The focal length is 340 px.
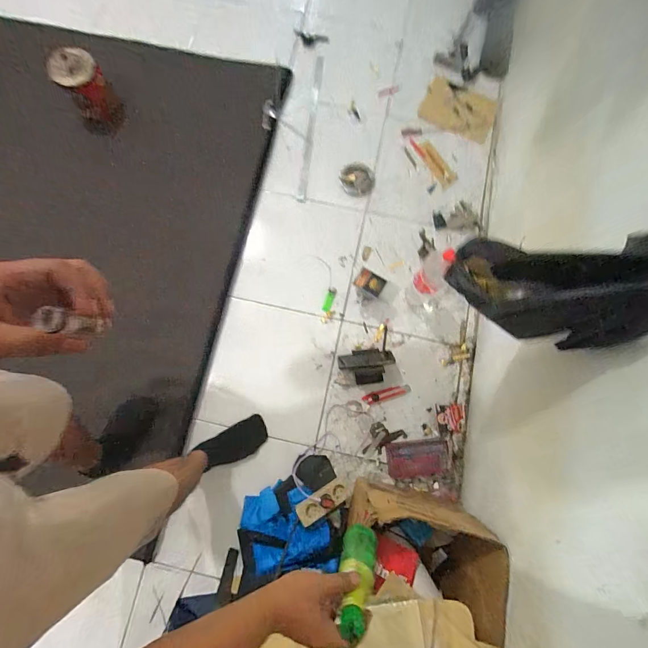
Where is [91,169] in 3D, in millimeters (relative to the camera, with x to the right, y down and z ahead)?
(-1080, -718, 1564)

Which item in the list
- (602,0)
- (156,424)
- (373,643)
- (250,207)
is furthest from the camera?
(250,207)

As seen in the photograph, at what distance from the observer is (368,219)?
1175mm

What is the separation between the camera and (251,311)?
1.104 meters

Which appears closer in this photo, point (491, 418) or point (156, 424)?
point (491, 418)

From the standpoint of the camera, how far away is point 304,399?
41.18 inches

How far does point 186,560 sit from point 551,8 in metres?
2.128

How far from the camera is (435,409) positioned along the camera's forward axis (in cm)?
102.7

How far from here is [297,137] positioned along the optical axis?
124.5 cm

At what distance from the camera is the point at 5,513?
1.388 ft

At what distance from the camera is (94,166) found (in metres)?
1.551

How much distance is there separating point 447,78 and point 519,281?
3.580 feet

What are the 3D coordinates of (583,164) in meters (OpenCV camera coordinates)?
(0.801, -0.492, 1.038)

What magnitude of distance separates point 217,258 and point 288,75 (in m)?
0.708

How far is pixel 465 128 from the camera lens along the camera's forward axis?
47.42 inches

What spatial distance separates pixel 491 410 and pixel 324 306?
1.890ft

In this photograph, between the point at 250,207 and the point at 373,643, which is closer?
the point at 373,643

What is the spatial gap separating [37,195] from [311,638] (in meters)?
2.058

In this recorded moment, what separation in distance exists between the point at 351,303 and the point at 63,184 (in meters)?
1.503

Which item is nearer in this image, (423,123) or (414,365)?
(414,365)

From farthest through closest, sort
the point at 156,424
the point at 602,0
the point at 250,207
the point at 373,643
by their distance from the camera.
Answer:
the point at 250,207, the point at 156,424, the point at 602,0, the point at 373,643

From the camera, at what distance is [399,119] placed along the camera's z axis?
1.335m

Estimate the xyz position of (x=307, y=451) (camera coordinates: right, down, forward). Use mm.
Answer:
(-50, 379, 1004)
